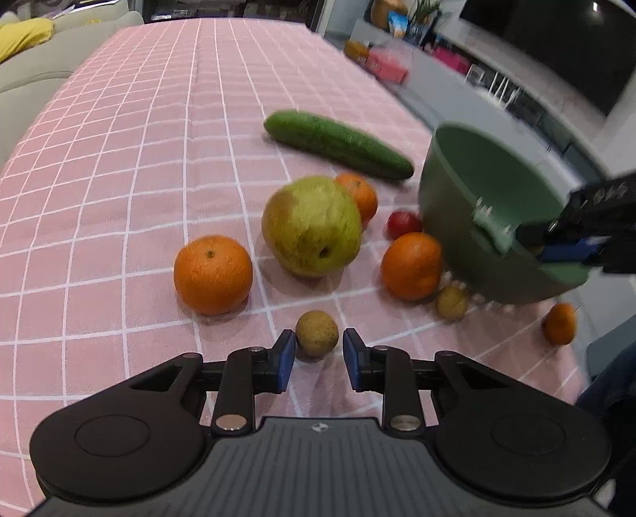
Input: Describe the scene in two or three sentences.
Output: Several fruits and a cucumber lie on a pink cloth with a white grid pattern, with a green bowl tilted on its side to the right. A black gripper is open in the foreground near a small round brown fruit, and part of another black gripper reaches in at the right by the bowl. In the background are a light-coloured sofa and a counter with various items on it.
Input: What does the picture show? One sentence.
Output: A black gripper is open over a pink checked cloth scattered with fruits and a cucumber, beside a tilted green bowl.
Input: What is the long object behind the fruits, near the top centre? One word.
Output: Cucumber
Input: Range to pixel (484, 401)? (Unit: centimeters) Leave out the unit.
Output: 6.2
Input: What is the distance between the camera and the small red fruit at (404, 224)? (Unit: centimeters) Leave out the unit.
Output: 24.6
